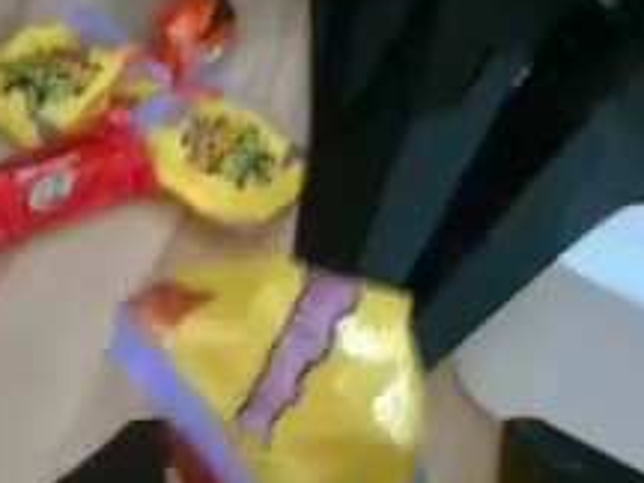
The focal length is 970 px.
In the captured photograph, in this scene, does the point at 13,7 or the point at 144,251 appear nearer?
the point at 144,251

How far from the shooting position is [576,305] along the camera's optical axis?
0.979 ft

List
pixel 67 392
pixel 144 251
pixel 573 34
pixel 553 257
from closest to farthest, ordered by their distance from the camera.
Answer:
1. pixel 553 257
2. pixel 573 34
3. pixel 67 392
4. pixel 144 251

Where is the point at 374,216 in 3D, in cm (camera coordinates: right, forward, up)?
(0.6, 12.4, 0.3)

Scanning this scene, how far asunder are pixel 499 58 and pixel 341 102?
26 millimetres

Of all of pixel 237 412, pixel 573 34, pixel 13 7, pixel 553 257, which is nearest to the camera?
pixel 237 412

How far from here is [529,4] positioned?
130 mm

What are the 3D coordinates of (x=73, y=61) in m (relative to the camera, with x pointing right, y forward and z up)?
(-0.101, 0.395, 0.073)

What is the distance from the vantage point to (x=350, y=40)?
0.15 meters

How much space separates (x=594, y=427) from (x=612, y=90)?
0.706ft

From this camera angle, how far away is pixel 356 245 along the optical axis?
0.13 metres

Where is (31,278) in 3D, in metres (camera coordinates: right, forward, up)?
(-0.102, 0.335, -0.013)

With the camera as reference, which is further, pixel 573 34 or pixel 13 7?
pixel 13 7

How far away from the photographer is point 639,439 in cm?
32.5

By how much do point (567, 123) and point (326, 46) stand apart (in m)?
0.04

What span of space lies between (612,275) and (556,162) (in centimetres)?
29.7

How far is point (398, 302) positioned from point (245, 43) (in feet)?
1.22

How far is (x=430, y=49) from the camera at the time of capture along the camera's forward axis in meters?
0.13

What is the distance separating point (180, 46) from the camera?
438mm

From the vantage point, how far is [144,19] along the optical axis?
0.46 metres

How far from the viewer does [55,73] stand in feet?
1.28

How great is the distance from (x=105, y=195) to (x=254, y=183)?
0.06 m
